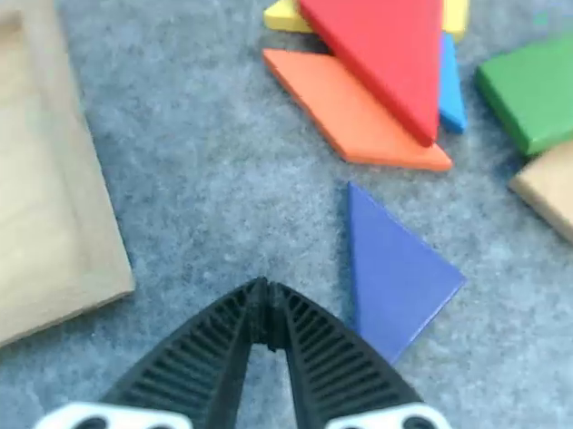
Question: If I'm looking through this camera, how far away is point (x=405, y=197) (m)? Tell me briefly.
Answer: In this image, the depth of point (x=405, y=197) is roughly 0.131 meters.

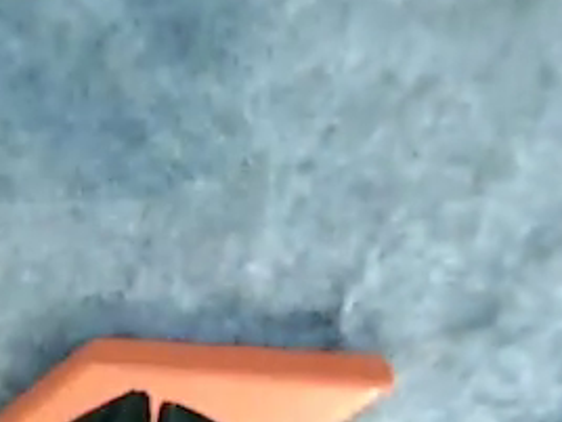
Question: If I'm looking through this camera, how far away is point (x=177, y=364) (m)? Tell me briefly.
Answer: In this image, the depth of point (x=177, y=364) is roughly 0.145 meters.

